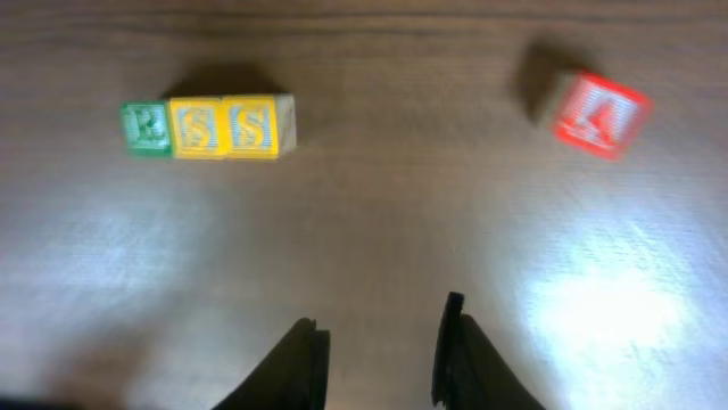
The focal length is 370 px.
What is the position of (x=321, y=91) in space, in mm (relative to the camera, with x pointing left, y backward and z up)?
(23, -211, 64)

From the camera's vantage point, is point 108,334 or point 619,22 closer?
point 619,22

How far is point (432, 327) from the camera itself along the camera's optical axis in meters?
0.249

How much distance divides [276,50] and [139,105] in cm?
8.1

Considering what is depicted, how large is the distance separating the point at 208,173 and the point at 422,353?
0.621 ft

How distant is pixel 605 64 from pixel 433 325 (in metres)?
0.181

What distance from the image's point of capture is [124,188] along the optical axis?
25.4cm

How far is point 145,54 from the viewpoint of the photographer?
8.68 inches

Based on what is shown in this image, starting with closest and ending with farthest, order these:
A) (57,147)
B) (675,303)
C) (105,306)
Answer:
(675,303) → (57,147) → (105,306)

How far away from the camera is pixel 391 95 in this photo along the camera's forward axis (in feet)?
0.674

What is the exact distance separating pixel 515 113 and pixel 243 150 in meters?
0.148

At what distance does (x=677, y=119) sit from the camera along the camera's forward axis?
0.187 metres

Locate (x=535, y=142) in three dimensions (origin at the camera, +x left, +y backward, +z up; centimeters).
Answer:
(-9.6, -20.1, 3.3)

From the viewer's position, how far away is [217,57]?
8.42 inches

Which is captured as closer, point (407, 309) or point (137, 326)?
point (407, 309)

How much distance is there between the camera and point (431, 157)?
0.699 feet

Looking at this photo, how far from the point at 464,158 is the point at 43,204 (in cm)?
30.0

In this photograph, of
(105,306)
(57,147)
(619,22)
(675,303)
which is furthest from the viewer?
(105,306)

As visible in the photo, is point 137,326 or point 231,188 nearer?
point 231,188

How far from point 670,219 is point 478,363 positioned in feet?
0.666

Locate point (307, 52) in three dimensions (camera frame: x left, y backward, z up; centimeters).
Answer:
(3.0, -20.5, 8.4)

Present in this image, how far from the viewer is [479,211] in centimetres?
21.8

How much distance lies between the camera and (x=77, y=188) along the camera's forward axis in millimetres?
260
